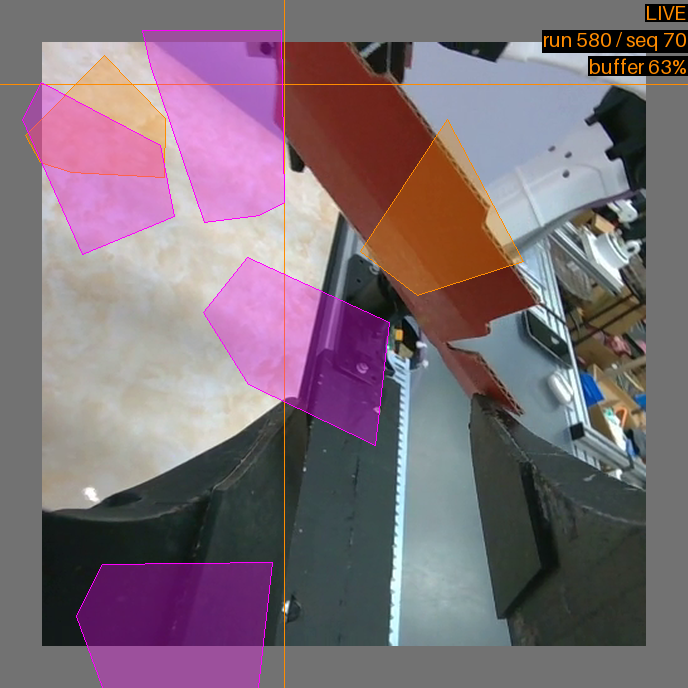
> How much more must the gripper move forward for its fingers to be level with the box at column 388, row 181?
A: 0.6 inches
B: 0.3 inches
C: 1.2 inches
C
